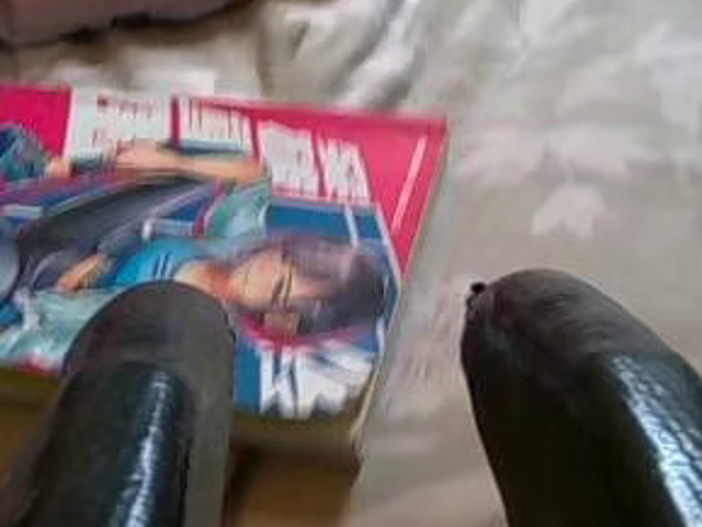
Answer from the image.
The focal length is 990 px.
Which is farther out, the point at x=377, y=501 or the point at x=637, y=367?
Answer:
the point at x=377, y=501
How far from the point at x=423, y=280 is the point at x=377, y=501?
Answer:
approximately 0.086 meters
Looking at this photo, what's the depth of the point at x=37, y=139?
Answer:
approximately 0.391 meters
